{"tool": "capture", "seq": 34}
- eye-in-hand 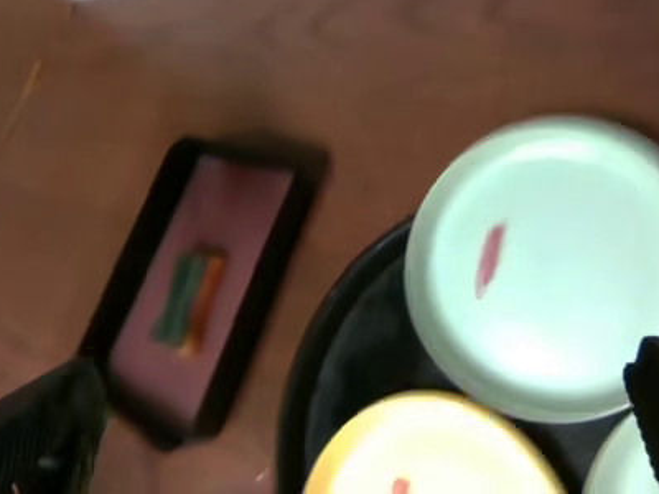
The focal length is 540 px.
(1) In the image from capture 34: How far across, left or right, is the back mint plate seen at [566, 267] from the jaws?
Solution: right by 13.5 cm
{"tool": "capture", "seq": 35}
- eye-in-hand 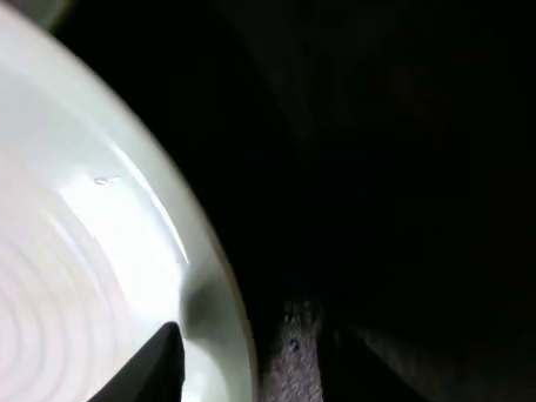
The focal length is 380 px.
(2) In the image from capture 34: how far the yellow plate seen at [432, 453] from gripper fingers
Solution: 29.7 cm
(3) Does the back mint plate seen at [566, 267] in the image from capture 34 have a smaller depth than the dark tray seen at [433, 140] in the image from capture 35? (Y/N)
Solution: N
